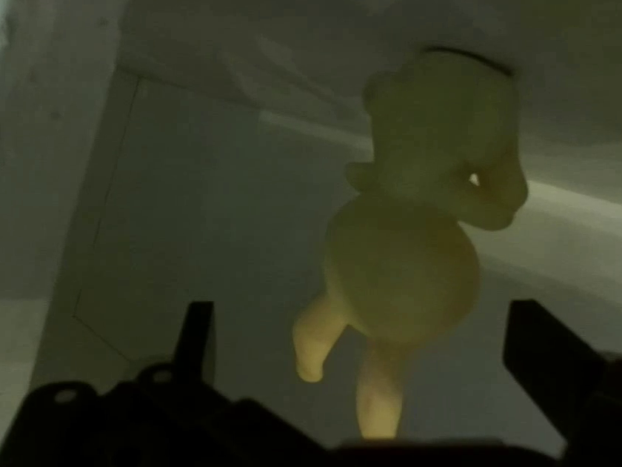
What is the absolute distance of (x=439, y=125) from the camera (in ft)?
0.538

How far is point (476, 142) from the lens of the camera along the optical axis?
165 mm

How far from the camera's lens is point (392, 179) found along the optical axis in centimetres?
17.5

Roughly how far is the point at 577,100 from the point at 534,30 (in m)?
0.054

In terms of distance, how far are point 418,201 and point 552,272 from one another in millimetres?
284

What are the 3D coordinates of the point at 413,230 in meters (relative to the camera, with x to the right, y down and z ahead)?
(0.031, -0.001, 0.171)

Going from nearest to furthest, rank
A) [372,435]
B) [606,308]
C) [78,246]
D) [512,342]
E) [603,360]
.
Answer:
[603,360] → [512,342] → [372,435] → [606,308] → [78,246]

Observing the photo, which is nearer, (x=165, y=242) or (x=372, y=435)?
(x=372, y=435)

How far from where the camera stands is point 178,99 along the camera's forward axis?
598mm

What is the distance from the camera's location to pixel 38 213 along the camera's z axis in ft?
0.399

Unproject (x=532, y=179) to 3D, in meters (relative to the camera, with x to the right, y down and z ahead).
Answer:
(0.159, -0.039, 0.411)

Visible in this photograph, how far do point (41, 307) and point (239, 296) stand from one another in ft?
1.357

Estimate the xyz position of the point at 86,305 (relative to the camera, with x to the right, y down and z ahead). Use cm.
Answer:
(-28.7, 9.2, 67.0)

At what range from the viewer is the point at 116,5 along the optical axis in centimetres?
12.1

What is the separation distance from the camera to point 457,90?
0.161 metres

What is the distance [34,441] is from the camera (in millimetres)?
89

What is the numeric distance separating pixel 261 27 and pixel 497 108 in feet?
0.332

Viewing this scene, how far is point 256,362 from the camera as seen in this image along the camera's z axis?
529mm

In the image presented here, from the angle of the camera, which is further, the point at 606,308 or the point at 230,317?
the point at 230,317

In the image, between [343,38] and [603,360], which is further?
[343,38]

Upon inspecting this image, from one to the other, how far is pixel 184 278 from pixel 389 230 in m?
0.441

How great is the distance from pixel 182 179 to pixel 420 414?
1.109 feet

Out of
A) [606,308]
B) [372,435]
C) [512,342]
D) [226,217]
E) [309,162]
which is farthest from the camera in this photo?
[226,217]
